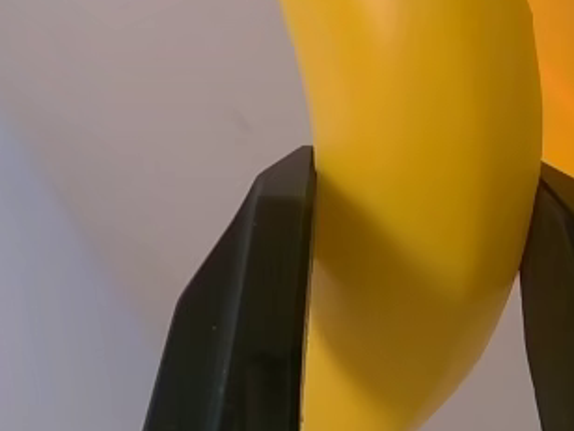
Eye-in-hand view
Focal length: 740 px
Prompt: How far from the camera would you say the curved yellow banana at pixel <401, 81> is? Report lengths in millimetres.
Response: 95 mm

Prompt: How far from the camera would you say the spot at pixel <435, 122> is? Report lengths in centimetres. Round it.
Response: 10 cm

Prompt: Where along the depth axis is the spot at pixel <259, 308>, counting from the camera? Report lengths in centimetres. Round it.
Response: 9 cm

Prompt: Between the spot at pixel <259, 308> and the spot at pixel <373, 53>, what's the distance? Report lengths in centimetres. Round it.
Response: 4 cm

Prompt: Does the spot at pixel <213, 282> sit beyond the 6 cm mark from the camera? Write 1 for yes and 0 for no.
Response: 1

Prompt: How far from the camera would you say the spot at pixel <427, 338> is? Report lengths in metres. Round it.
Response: 0.11 m

